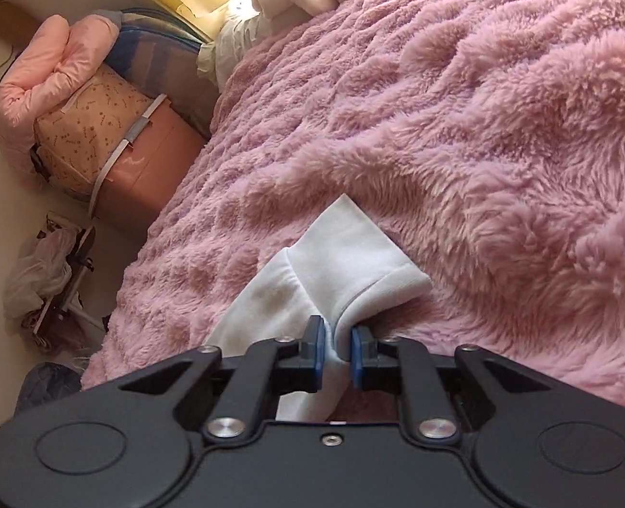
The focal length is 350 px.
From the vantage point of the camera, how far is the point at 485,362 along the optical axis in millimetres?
79

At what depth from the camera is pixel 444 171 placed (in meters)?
0.166

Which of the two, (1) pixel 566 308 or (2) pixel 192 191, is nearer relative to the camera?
(1) pixel 566 308

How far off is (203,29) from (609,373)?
4.493ft

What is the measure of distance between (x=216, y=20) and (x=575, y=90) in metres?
1.270

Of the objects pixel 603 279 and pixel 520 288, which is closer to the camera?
pixel 603 279

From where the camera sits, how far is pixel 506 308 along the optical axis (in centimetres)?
11.5

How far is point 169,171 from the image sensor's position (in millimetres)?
1227

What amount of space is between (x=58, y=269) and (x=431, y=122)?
4.654ft

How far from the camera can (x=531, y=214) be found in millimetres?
115

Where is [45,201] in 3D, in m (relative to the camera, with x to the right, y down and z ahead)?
(-1.327, -0.238, 1.387)

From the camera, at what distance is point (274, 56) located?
778mm

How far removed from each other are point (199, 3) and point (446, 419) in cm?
136.2

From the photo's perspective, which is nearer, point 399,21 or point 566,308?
point 566,308

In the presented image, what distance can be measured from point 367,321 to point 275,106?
465mm

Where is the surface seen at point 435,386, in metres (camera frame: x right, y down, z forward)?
(0.026, 0.029, 0.069)

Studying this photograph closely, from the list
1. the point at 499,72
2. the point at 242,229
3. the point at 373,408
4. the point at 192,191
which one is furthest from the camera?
the point at 192,191

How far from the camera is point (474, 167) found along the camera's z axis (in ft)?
0.499

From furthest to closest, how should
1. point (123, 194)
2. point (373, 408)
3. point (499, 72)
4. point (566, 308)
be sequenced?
1. point (123, 194)
2. point (499, 72)
3. point (373, 408)
4. point (566, 308)

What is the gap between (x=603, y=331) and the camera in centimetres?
8.0

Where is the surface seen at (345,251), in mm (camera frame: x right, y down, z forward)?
(17, -1, 187)

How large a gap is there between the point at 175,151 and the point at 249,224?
108.2 cm

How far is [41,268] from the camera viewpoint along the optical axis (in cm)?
106.3
